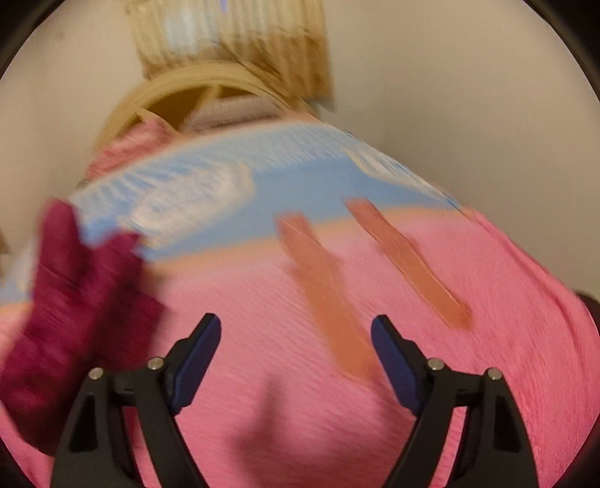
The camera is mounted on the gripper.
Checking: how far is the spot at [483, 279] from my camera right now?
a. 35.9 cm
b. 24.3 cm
b.
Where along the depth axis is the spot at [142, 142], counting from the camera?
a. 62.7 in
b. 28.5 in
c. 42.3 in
c.
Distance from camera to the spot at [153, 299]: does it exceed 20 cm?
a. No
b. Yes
b.
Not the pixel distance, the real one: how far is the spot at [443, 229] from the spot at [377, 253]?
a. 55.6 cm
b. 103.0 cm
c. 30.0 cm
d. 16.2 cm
d.
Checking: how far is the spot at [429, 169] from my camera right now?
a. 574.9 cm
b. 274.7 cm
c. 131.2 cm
c.
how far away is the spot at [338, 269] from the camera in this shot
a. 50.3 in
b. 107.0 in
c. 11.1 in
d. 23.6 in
c.
